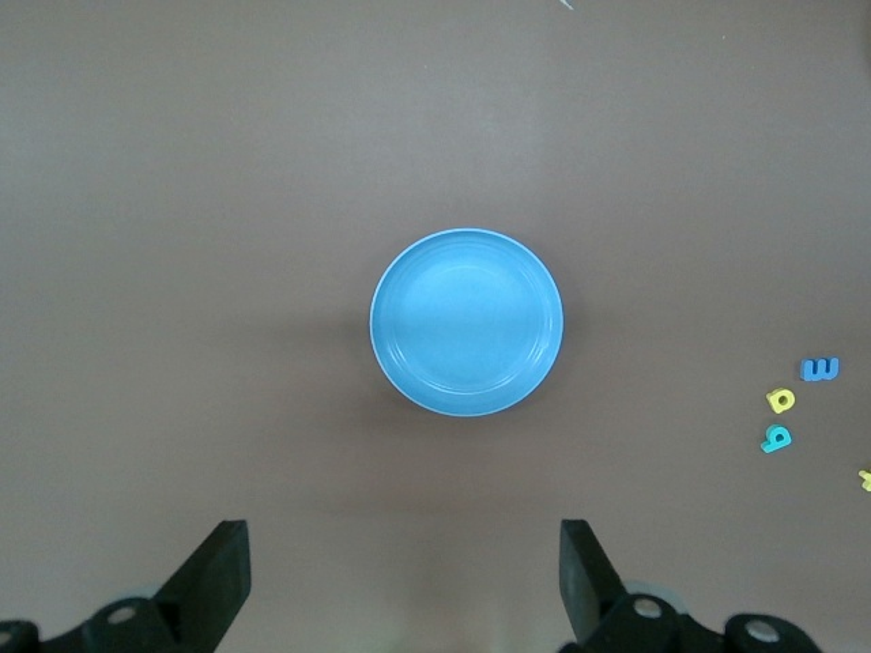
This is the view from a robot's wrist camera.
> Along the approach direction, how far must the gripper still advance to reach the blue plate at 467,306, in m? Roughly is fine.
0.40 metres
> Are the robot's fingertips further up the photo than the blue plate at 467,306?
No
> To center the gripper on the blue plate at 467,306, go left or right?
Right
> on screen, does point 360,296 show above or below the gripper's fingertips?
Above
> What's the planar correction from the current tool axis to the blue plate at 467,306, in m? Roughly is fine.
0.04 metres right; 0.05 metres up
